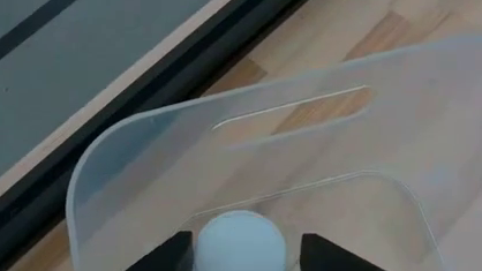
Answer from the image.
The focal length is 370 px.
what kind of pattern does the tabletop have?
It has wood strips in lighter and darker brown tones.
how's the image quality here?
It's a bit soft and low-res, but the main shapes are still easy to make out.
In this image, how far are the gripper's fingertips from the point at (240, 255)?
0.8 cm.
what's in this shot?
A translucent plastic board or tray with a slot-shaped handle lies on a wooden surface, with a round white object between dark gripper fingers at the bottom and a grey panel with a black edge at the upper left.
